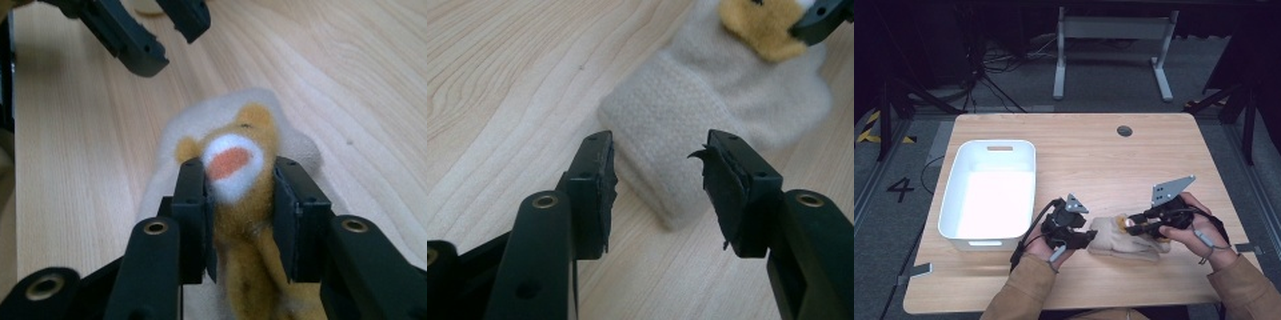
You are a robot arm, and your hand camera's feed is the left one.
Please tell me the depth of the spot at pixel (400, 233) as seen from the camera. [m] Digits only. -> 0.165
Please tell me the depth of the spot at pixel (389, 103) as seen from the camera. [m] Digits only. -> 0.204
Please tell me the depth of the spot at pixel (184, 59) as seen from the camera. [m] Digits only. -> 0.250
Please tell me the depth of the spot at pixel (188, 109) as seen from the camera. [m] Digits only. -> 0.217
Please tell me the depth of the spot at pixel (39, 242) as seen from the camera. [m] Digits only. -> 0.192
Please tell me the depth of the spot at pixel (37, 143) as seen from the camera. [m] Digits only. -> 0.230
